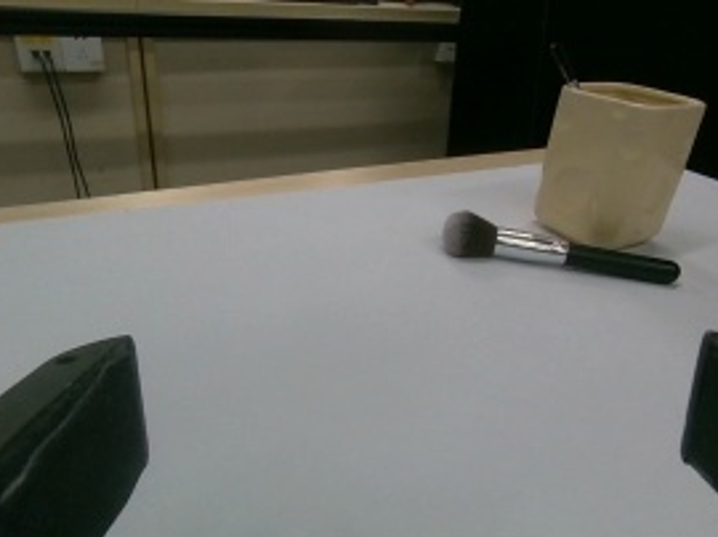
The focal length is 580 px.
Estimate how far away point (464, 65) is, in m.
1.433
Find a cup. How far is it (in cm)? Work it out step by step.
Pixel: (623, 126)
Edges: (546, 147), (677, 181)
Span in the image = √((677 − 546)² + (181 − 147)²) = 135 px
Actual span ≈ 9.7 cm
Depth = focal length × actual span ÷ span in the image = 580 × 9.7 ÷ 135 = 41.7 cm
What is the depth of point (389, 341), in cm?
31.7
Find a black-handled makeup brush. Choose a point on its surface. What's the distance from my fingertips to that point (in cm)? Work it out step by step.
Where the fingertips would meet: at (406, 358), depth ≈ 11.4 cm
Black-handled makeup brush: at (474, 240), depth ≈ 40.5 cm
Ahead = object depth − fingertip depth = 40.5 − 11.4 = 29.1 cm
Right of the fingertips ≈ 7.3 cm
Down from the fingertips ≈ -6.3 cm
Straight-line distance = √(ahead² + right² + down²) = √(29.1² + 7.3² + (-6.3)²) = 30.7 cm
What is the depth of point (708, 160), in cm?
103.1
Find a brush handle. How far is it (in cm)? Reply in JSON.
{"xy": [607, 261], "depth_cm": 40.1}
